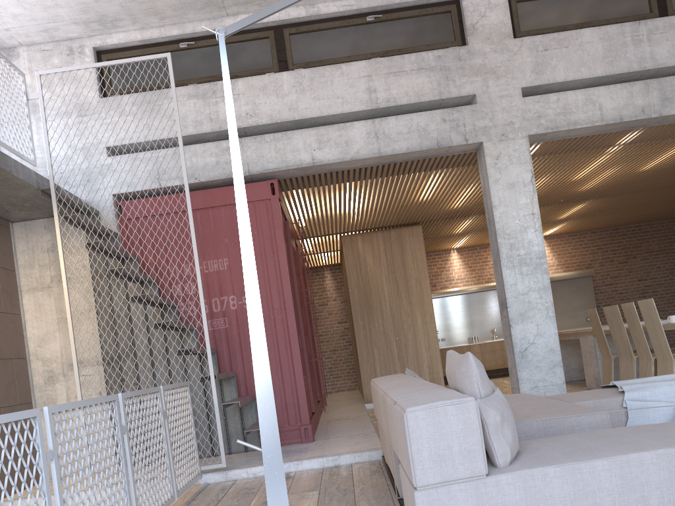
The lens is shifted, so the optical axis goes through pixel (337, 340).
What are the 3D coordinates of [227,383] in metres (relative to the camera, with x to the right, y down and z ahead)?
(-1.26, 0.49, 6.62)

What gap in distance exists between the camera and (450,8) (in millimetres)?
6763

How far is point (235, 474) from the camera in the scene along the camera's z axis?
5564mm

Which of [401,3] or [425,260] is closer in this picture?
[401,3]

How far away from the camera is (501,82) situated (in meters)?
6.66

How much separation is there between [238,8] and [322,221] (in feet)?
11.5

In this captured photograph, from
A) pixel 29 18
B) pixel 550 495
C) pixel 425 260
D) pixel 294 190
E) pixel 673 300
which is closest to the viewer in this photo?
pixel 550 495

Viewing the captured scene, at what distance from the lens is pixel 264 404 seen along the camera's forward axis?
9.12ft

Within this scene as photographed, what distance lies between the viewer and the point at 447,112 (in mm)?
6659

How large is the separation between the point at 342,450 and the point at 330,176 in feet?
12.1

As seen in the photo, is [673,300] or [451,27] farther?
[673,300]

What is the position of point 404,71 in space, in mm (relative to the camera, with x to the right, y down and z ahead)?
(773, -3103, 6676)

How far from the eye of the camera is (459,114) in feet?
21.8

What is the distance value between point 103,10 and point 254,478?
17.3 ft

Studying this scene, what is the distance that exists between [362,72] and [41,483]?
18.7 ft

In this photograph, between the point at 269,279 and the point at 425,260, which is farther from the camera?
the point at 425,260

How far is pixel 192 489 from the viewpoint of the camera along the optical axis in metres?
5.40

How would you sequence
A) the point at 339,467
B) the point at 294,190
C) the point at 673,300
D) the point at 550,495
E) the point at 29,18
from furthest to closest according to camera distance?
1. the point at 673,300
2. the point at 294,190
3. the point at 29,18
4. the point at 339,467
5. the point at 550,495

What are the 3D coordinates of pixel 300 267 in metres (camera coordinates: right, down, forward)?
(-0.62, -1.21, 9.69)

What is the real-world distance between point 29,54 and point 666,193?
10900 mm

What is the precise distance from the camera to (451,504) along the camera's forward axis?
2.55 meters

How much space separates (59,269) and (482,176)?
199 inches

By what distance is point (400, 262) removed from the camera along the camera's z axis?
10.5 metres
